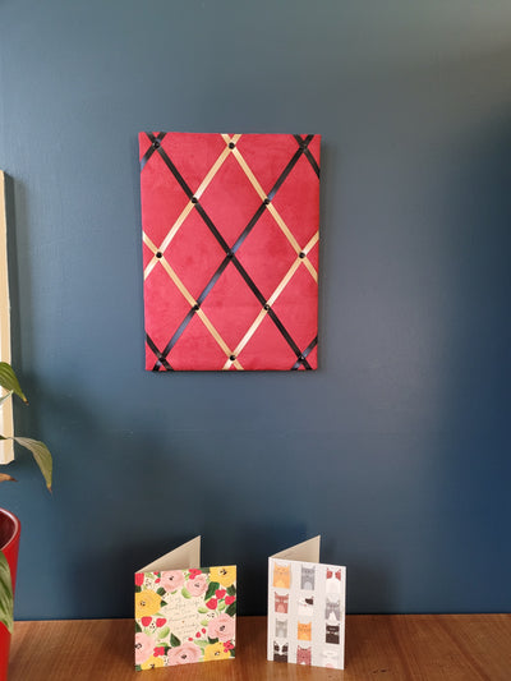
camera range to the green plant leaf at (38, 456) ... 998 millimetres
pixel (224, 341) observed depth ... 1172 millimetres
pixel (187, 64) distance to camera ... 1151 millimetres
camera range to pixel (92, 33) ... 1140 millimetres
true distance pixel (92, 33) to the green plant leaf at (38, 456) ... 648 millimetres
camera depth of pixel (206, 337) ... 1169 millimetres
pixel (187, 64) → pixel (224, 341) length ... 436 millimetres
